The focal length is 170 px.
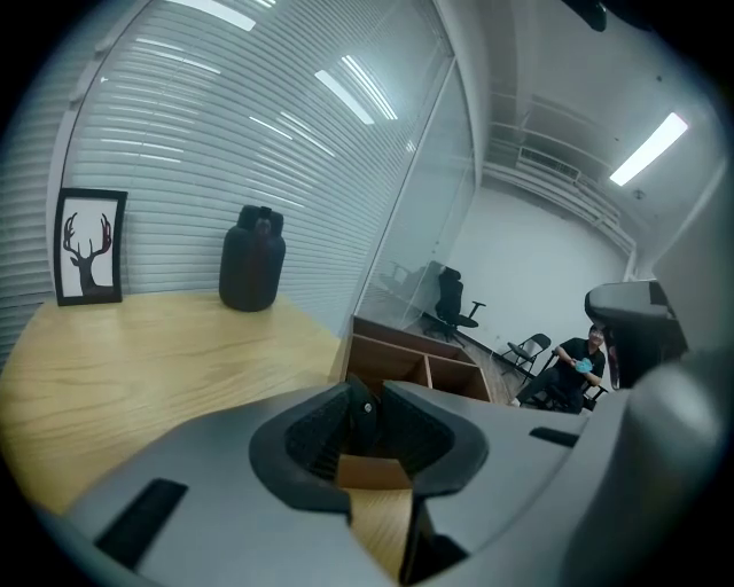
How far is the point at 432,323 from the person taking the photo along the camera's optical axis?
2.723 m

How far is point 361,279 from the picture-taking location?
0.912m

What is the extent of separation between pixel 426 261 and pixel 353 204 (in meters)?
1.253

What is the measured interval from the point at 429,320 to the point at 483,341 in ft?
3.169

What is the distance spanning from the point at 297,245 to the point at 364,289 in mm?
469

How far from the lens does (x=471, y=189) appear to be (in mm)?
2110

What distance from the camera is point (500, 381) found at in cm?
173.2

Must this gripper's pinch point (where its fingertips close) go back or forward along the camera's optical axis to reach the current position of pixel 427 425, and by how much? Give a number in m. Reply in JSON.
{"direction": "back", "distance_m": 0.047}

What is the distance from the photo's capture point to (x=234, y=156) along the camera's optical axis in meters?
0.265

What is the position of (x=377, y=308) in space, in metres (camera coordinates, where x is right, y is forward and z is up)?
(0.077, 1.249, -0.110)

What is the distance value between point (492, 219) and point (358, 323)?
312.1 centimetres

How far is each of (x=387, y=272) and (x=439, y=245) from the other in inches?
44.16

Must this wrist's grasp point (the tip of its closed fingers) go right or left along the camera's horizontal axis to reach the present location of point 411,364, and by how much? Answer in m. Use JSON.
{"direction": "right", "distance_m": 0.047}

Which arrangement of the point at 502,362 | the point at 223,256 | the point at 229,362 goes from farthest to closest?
the point at 502,362
the point at 223,256
the point at 229,362

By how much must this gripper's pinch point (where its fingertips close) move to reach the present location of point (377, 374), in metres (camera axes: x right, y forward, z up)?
(0.006, 0.097, -0.049)

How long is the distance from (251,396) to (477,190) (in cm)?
345.3

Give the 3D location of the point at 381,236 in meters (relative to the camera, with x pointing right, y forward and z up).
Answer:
(0.071, 0.848, 0.291)

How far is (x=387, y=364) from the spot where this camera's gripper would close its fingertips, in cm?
10.0

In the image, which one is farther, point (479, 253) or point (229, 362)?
point (479, 253)

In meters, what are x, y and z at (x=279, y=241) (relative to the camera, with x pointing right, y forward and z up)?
(-0.189, 0.339, 0.113)

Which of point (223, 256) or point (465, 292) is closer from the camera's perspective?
point (223, 256)

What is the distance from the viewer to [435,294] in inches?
107.08

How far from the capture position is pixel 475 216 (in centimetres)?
240.1

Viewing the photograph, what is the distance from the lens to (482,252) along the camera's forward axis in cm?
240.9

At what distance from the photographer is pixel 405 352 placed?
0.198 meters

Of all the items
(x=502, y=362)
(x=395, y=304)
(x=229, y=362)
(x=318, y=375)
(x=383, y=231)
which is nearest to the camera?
(x=229, y=362)
